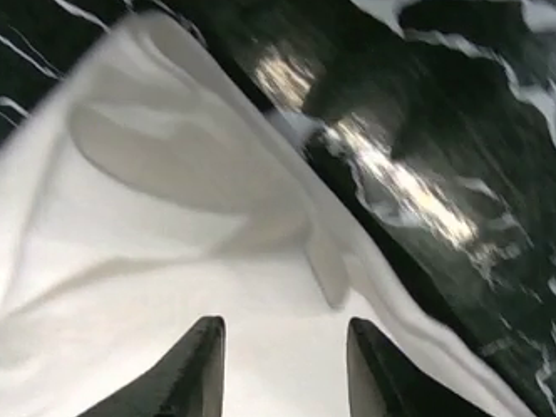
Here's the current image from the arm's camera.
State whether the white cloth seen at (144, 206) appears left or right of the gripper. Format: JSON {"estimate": "left"}
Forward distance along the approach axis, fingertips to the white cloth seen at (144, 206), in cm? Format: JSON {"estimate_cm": 4.4}
